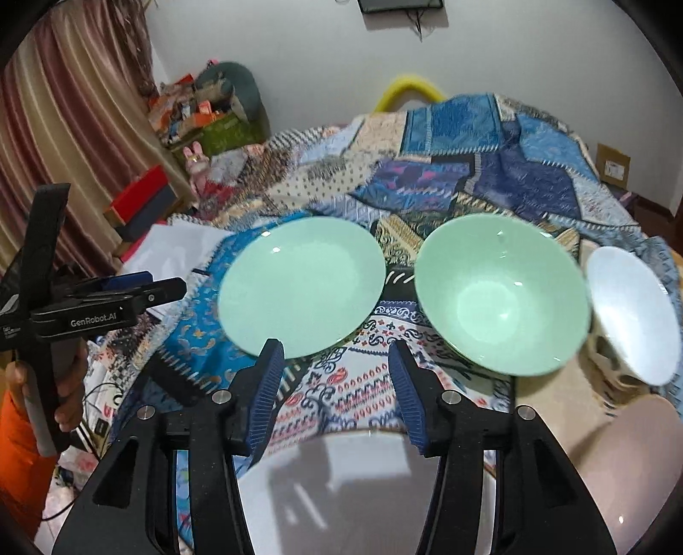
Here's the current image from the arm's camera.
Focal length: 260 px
**Depth estimate for the green bowl at (504, 294), please.**
about 0.200 m

**Which is farther out, the white plate at (363, 491) or pixel (517, 299)?**
pixel (517, 299)

**Now determine: pixel (295, 121) or pixel (424, 333), which is farther from the camera?**
pixel (295, 121)

**Pixel (366, 363) is less than 0.1 m from camera, true?**
no

**Camera distance of pixel (375, 298)?**
about 0.231 m

**Which one is less deep in the scene, pixel (225, 70) or pixel (340, 153)?**
pixel (340, 153)

**how far the green bowl at (504, 294) from the white plate at (363, 491)**
about 0.193 m

